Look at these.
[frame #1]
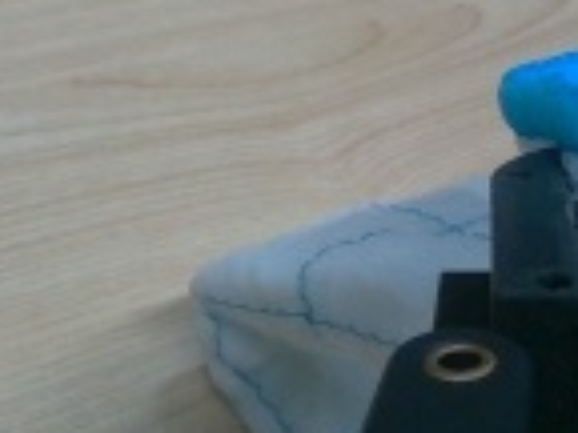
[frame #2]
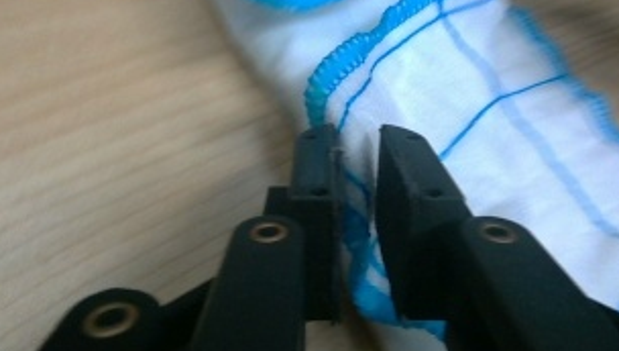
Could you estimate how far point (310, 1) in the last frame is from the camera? approx. 0.116 metres
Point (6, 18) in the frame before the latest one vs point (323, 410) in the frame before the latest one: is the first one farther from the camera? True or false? true
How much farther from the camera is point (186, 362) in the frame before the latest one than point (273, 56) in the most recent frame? 0.070 metres
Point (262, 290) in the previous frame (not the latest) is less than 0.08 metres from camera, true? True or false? false
